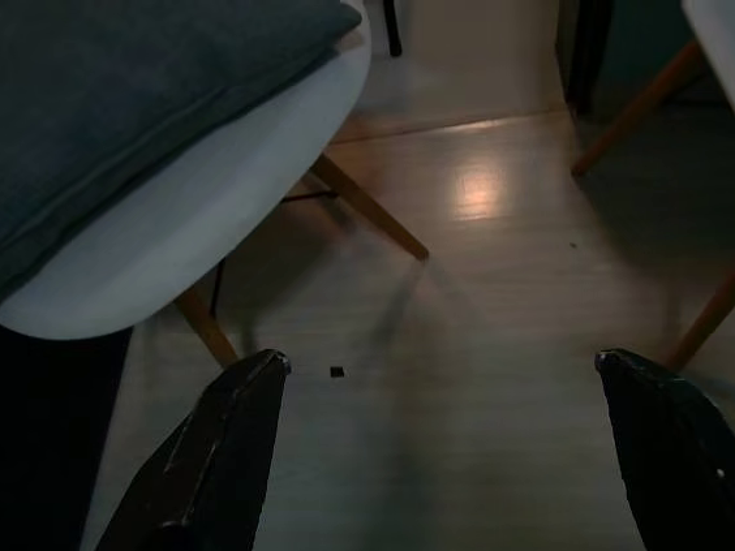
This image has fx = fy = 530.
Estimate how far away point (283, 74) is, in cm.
44.3
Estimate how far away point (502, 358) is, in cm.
82.3
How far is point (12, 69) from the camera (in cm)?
39.7
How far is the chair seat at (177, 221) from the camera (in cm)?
46.2
